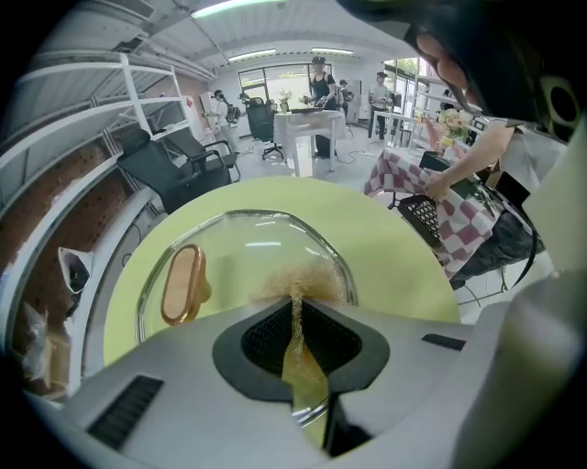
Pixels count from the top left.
Of the spot at (181, 173) and the spot at (317, 203), the one sitting further away is the spot at (181, 173).
The vector from the lid seen at (257, 243) to the spot at (279, 142) has a length of 2152 millimetres.
In the comparison between the spot at (205, 149) and the spot at (265, 228), the closer to the camera is the spot at (265, 228).
